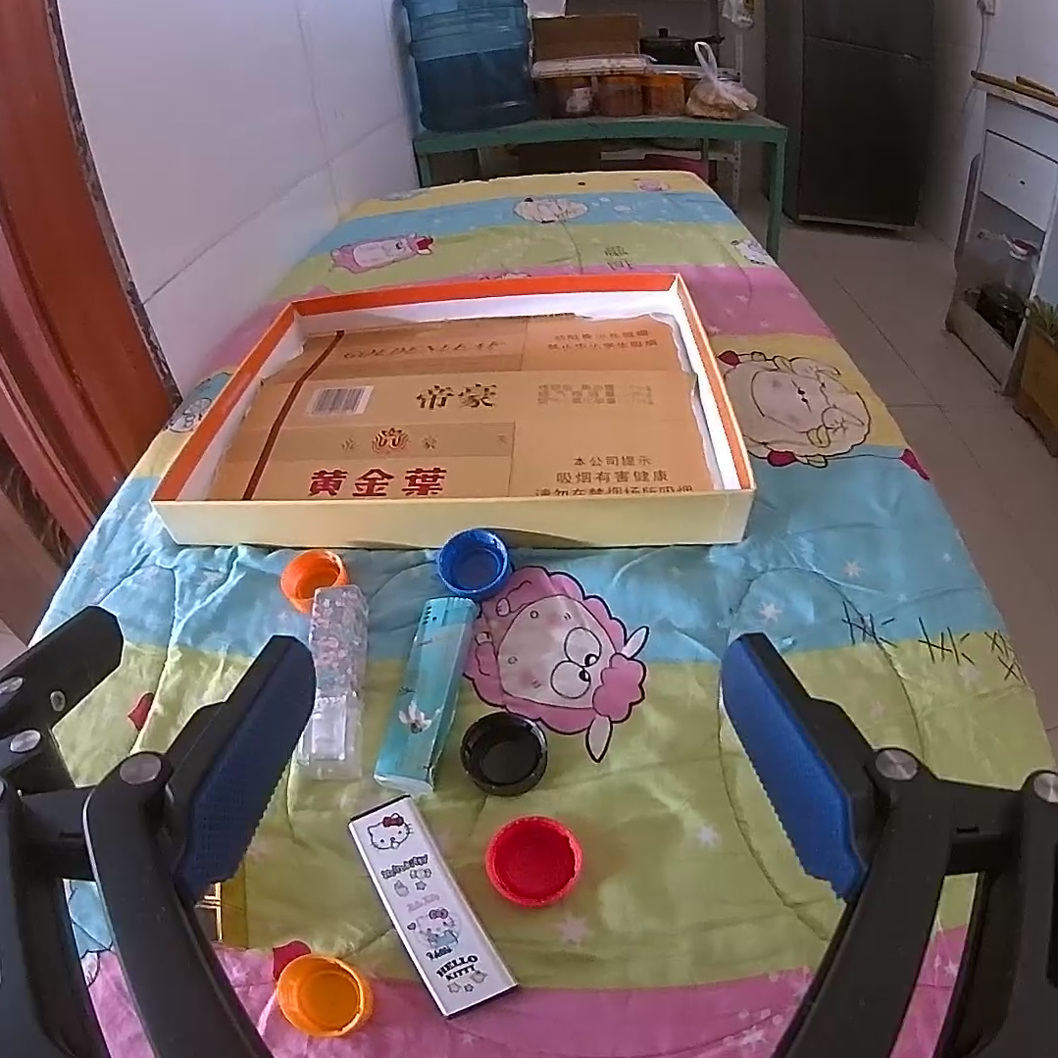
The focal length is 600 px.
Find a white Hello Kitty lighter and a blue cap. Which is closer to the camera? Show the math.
White Hello Kitty lighter: pixel (428, 907), depth ≈ 15.3 cm
Blue cap: pixel (473, 561), depth ≈ 26.6 cm
Depths: 15.3 < 26.6
Answer: white Hello Kitty lighter
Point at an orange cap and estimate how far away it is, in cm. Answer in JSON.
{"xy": [316, 574], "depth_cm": 27.1}
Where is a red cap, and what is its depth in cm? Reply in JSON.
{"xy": [534, 860], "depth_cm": 17.0}
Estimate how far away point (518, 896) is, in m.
0.16
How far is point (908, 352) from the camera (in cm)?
132.0
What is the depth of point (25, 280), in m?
0.28
